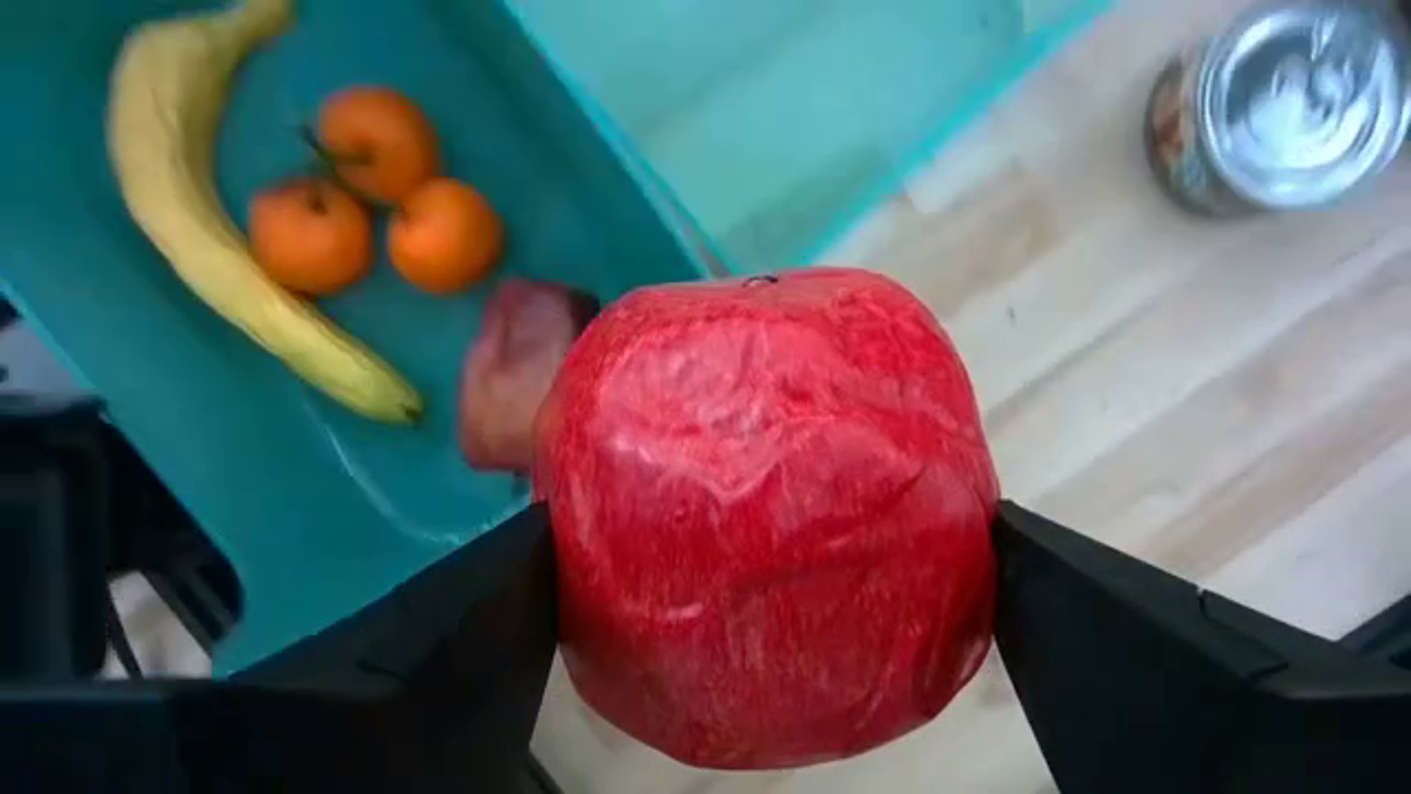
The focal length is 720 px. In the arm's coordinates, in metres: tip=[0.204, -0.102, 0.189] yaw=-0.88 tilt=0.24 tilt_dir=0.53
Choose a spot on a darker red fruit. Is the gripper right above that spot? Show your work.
Darker red fruit: pixel (766, 484)
Where the gripper would land: (778, 528)
Error right in the image ≈ -0.005 m
Error up in the image ≈ 0.012 m
Image right, in the arm's axes = (cos(yaw), sin(yaw)) = (cos(-0.88), sin(-0.88)) = (0.637, -0.771)
Image up, in the arm's axes = (-sin(yaw), cos(yaw)) = (0.771, 0.637)
Move = error right × image right + error up × image up = -0.005 × (0.637, -0.771) + 0.012 × (0.771, 0.637) = (0.006, 0.011) m
Target = tip + move = (0.204, -0.102) + (0.006, 0.011) = (0.210, -0.091) m
Distance to move = √(0.006² + 0.011²) = 0.013 m
Lined up (within 0.02 m)? 0.013 < 0.02, so yes
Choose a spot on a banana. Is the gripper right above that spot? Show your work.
Banana: pixel (184, 51)
Where the gripper would land: (778, 528)
Error right in the image ≈ -0.205 m
Error up in the image ≈ 0.137 m
Image right, in the arm's axes = (cos(yaw), sin(yaw)) = (cos(-0.88), sin(-0.88)) = (0.637, -0.771)
Image up, in the arm's axes = (-sin(yaw), cos(yaw)) = (0.771, 0.637)
Move = error right × image right + error up × image up = -0.205 × (0.637, -0.771) + 0.137 × (0.771, 0.637) = (-0.025, 0.245) m
Target = tip + move = (0.204, -0.102) + (-0.025, 0.245) = (0.179, 0.143) m
Distance to move = √((-0.025)² + 0.245²) = 0.246 m
Lined up (within 0.02 m)? 0.246 ≥ 0.02, so no
